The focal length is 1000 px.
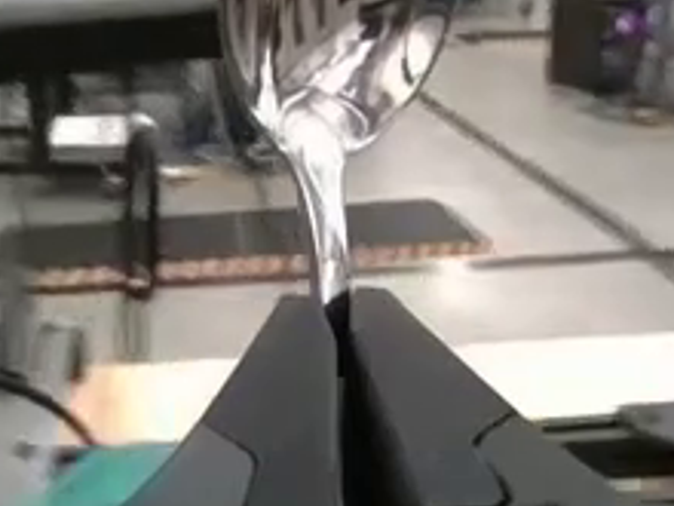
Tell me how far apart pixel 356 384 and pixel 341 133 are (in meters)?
0.04

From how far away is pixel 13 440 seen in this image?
0.39 m

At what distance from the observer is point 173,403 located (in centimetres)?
46.2

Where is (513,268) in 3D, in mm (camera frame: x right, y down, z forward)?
(473, 38, 2828)

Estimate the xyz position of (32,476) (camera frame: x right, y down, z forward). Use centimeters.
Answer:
(-11.7, 8.5, 37.4)

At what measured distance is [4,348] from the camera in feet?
1.46

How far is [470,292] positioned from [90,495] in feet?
7.88

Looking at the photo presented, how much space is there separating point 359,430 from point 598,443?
14.11 inches

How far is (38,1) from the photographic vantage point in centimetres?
76.3

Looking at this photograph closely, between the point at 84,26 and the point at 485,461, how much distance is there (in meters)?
0.76

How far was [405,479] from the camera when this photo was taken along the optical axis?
7.3cm

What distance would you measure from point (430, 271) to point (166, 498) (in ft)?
8.96

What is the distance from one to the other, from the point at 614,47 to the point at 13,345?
4374mm

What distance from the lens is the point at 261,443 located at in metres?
0.07

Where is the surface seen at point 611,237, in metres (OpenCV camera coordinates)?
(0.793, -0.051, 3.046)

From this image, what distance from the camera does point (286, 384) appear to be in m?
0.08

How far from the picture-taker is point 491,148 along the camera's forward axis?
384.4 cm

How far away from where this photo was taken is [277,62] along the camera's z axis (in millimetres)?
115
